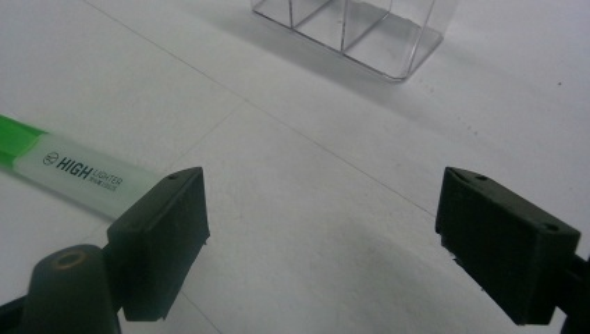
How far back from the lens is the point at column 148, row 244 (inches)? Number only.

2.4

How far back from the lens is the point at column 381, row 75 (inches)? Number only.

7.3

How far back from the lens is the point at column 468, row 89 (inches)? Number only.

7.0

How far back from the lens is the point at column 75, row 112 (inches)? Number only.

7.2

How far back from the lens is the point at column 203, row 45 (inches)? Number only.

8.3

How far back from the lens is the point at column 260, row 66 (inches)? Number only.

7.7

